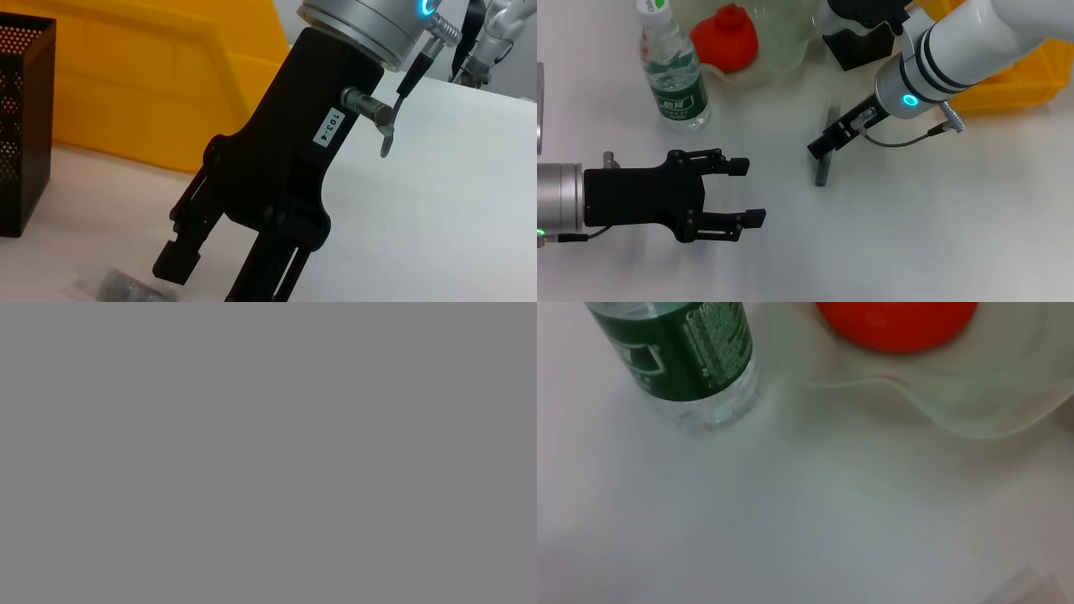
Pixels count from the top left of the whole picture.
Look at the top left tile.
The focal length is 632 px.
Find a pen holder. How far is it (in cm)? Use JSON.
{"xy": [8, 121], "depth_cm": 33.5}
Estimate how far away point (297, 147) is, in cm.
28.1
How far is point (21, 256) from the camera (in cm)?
34.7
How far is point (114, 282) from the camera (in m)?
0.32
